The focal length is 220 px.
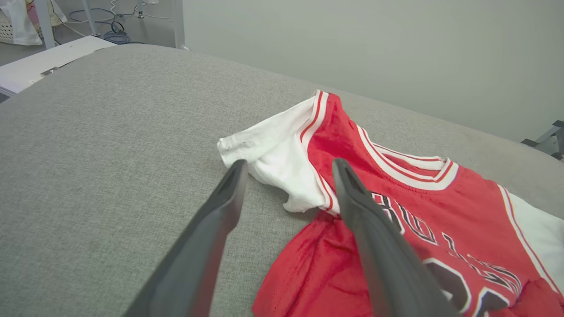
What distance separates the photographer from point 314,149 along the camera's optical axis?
0.236m

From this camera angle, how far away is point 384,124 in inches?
13.58

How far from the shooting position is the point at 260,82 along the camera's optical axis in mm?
351

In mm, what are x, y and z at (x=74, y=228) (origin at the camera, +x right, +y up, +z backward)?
(-154, -58, -153)

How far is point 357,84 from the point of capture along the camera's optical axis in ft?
2.074

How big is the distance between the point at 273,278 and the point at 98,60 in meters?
0.392

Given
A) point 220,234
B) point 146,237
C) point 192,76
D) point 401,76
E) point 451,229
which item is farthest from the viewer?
point 401,76

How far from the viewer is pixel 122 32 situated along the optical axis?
1097 mm

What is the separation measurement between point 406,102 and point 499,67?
235 mm

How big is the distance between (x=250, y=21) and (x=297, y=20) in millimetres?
124

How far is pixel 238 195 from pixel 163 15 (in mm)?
1808

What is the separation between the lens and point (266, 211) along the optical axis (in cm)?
19.5

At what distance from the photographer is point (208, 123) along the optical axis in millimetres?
253

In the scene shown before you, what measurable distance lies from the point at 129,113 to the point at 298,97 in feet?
0.740

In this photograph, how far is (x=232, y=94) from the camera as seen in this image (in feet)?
0.996

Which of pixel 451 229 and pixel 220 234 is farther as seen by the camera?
pixel 451 229

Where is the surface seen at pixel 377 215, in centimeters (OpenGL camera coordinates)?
(3.3, -2.2, -7.4)

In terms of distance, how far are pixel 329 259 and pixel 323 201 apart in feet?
0.152

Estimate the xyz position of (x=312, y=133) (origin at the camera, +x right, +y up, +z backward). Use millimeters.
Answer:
(34, 20, -234)

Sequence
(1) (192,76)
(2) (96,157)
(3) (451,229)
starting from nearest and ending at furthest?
(2) (96,157) < (3) (451,229) < (1) (192,76)

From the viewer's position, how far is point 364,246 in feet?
0.234

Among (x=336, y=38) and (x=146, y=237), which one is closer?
(x=146, y=237)

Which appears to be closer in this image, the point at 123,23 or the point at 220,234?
the point at 220,234
